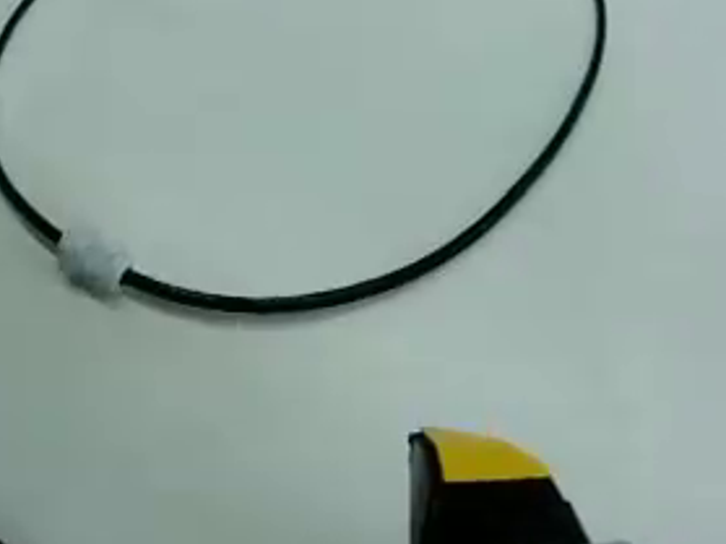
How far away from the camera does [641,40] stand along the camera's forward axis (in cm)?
30.6

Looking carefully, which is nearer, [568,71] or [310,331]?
[310,331]

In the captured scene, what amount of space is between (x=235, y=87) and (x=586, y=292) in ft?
0.651

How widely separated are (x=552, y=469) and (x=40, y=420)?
7.99 inches

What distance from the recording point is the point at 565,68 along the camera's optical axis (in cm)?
28.7

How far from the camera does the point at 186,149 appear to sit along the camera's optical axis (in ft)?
0.808

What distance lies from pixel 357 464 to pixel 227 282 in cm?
9.0

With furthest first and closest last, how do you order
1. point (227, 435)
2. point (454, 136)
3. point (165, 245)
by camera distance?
point (454, 136)
point (165, 245)
point (227, 435)

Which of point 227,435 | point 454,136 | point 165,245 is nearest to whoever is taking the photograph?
point 227,435

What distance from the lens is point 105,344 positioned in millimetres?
203

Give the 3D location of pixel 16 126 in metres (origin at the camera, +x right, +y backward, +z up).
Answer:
(-0.185, -0.246, 0.077)

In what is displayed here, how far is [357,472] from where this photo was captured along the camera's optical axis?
0.193m

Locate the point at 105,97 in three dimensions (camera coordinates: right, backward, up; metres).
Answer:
(-0.135, -0.257, 0.093)

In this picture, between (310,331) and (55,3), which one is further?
(55,3)

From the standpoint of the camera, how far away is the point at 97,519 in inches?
6.87

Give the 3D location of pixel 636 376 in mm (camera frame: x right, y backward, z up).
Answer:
(122, -216, -47)

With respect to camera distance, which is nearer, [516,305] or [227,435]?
[227,435]

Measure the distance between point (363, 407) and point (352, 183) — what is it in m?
0.099

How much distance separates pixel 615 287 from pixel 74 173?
0.859ft

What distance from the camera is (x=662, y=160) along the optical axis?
26.5cm

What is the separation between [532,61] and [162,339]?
24.2 centimetres

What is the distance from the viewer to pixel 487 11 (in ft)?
0.996

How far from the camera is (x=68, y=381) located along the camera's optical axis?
7.68 inches
